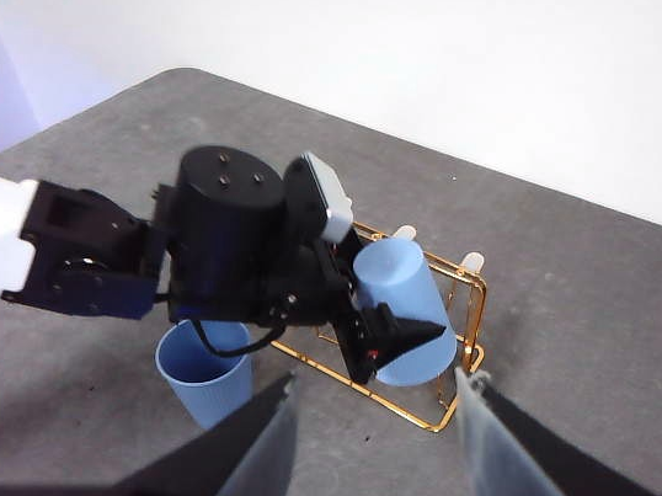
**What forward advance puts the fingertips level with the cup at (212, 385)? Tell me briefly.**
About 0.307 m along the axis.

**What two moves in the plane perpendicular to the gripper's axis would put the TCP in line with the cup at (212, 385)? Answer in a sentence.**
You'd move 0.153 m left and 0.192 m down.

